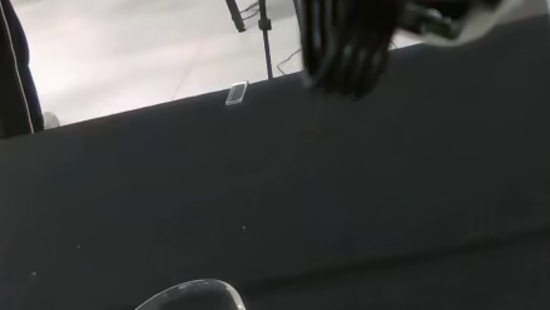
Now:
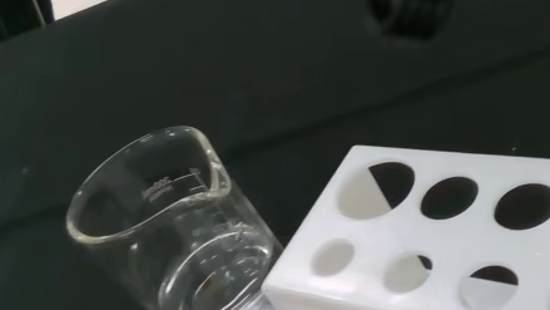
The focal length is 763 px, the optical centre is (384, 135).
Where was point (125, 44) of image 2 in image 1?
[144, 159]
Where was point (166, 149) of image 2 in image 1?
[199, 297]
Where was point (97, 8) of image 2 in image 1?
[118, 116]
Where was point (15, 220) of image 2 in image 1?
out of view
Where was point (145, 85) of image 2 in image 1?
[161, 205]
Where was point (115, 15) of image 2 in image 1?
[136, 127]
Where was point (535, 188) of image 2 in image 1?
out of view
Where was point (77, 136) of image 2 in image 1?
[89, 246]
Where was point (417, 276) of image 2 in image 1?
out of view
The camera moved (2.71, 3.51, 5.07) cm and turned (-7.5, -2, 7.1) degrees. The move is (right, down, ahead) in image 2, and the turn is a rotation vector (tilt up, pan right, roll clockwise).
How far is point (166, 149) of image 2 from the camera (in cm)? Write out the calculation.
In image 1: (199, 297)
Lens distortion: small
Corrected for the turn = (199, 297) rotated by (7.5, 2, -7.1) degrees = (245, 214)
Shift in x = 245 - 166 = 79 px
Pixels from centre = 245 - 384 = -139 px
Depth = (focal length * move right - pixels from centre * move ahead) / shift = (763 * 2.71 - (-139) * 5.07) / 79 = (2067.73 - (-704.73)) / 79 = 2772.46 / 79 = 35.1 cm
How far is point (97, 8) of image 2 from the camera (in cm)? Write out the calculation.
In image 1: (118, 116)
Lens distortion: small
Corrected for the turn = (118, 116) rotated by (7.5, 2, -7.1) degrees = (139, 48)
Shift in x = 139 - 97 = 42 px
Pixels from centre = 139 - 384 = -245 px
Depth = (focal length * move right - pixels from centre * move ahead) / shift = (763 * 2.71 - (-245) * 5.07) / 42 = (2067.73 - (-1242.15)) / 42 = 3309.88 / 42 = 78.8 cm
